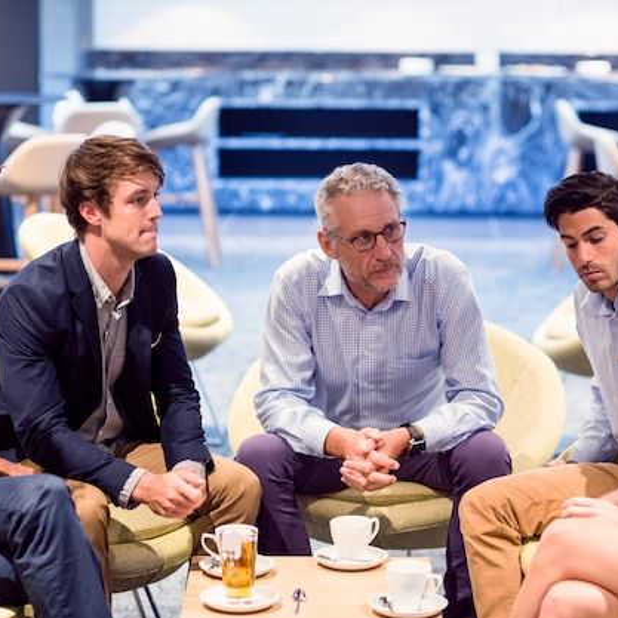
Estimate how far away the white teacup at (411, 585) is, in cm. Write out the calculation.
Edge pixels: (410, 557), (410, 614)
True size ≈ 10.3 cm
Size in pixels = 614 - 557 = 57 px
Focal length ≈ 1390 px
Depth = focal length * true size / size in pixels = 1390 * 10.3 / 57 = 251.2 cm
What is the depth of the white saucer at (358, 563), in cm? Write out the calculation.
Edge pixels: (313, 556), (388, 558)
True size ≈ 15.0 cm
Size in pixels = sqrt((388 - 313)^2 + (558 - 556)^2) = 75 px
Depth = focal length * true size / size in pixels = 1390 * 15.0 / 75 = 278.0 cm
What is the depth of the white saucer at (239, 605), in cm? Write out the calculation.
Edge pixels: (200, 599), (279, 600)
True size ≈ 14.7 cm
Size in pixels = sqrt((279 - 200)^2 + (600 - 599)^2) = 79 px
Depth = focal length * true size / size in pixels = 1390 * 14.7 / 79 = 258.6 cm
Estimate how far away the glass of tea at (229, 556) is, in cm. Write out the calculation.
Edge pixels: (232, 524), (232, 598)
True size ≈ 13.8 cm
Size in pixels = 598 - 524 = 74 px
Depth = focal length * true size / size in pixels = 1390 * 13.8 / 74 = 259.2 cm
